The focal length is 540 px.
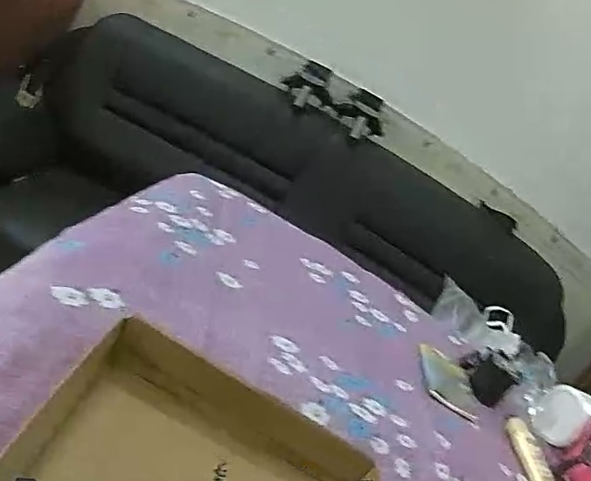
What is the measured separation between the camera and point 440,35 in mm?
1664

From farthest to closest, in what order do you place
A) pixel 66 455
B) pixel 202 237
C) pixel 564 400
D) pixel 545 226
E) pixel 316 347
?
pixel 545 226, pixel 564 400, pixel 202 237, pixel 316 347, pixel 66 455

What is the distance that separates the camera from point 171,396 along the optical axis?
33.5 cm

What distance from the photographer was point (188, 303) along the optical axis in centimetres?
44.8

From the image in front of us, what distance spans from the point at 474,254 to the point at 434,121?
1.514 ft

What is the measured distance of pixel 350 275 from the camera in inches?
29.29

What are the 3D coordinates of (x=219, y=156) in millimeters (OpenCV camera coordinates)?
(-212, -244, 1520)

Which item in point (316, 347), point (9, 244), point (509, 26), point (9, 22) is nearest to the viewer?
point (316, 347)

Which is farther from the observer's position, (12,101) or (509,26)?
(509,26)

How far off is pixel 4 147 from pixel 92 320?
103.6 cm

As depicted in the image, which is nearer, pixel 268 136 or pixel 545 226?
pixel 268 136

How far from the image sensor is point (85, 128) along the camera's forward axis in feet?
4.75

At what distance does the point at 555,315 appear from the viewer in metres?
1.68

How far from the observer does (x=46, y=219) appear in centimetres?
115.1

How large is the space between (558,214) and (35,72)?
1805mm

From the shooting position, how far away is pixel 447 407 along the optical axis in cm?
57.9

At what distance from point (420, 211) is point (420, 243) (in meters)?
0.10

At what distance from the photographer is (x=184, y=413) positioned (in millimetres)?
329

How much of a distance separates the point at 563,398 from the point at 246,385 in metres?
0.54

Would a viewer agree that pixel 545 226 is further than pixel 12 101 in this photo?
Yes

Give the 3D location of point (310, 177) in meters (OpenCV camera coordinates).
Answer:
(0.047, -0.180, 1.546)

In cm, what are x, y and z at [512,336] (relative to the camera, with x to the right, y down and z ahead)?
(67.7, 26.2, 154.4)

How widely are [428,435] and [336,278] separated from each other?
10.60 inches
